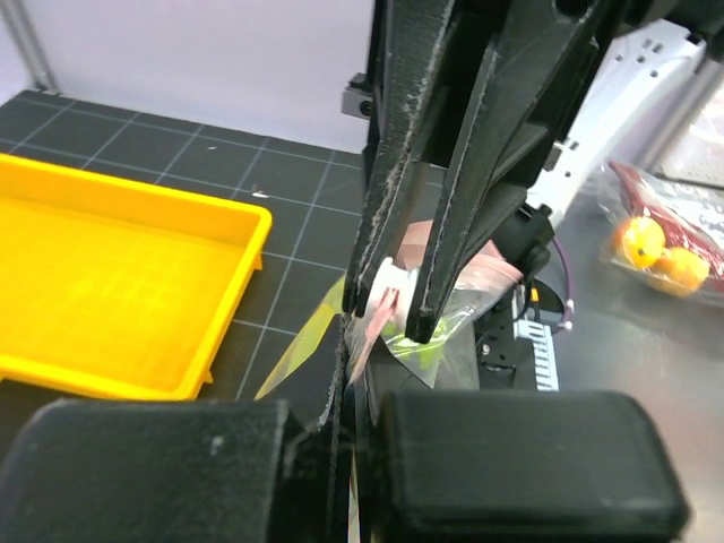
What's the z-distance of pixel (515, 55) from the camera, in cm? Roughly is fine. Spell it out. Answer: Ten centimetres.
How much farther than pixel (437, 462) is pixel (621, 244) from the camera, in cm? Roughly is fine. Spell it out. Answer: Fifty-one centimetres.
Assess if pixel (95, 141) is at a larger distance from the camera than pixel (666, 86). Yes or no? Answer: Yes.
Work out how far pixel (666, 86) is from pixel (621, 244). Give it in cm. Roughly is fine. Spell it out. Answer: Twenty-one centimetres.
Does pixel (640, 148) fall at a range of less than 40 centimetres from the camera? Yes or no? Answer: No.
